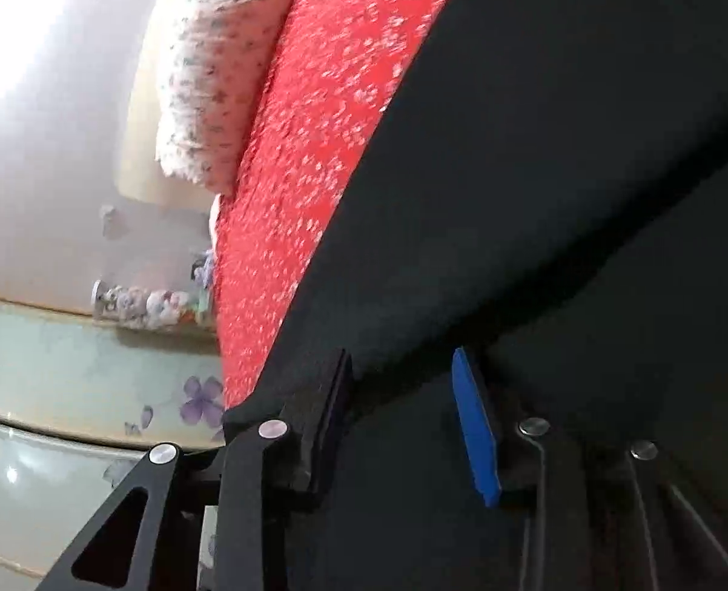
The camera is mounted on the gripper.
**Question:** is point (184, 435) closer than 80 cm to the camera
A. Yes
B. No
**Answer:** B

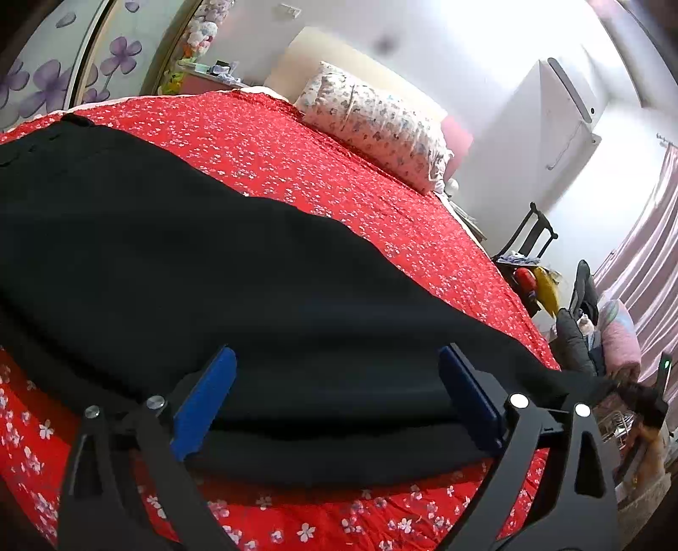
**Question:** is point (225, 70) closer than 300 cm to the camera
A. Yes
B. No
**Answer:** A

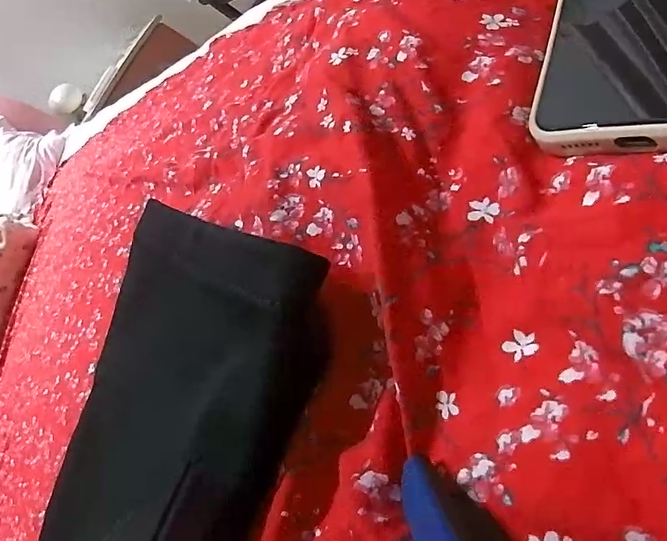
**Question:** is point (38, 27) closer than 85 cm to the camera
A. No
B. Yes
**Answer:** A

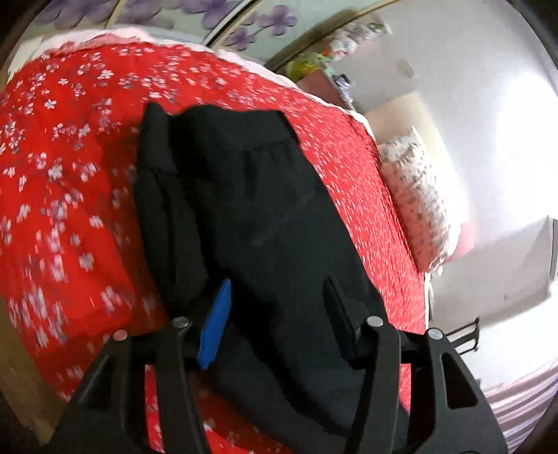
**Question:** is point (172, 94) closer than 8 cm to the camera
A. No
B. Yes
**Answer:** A

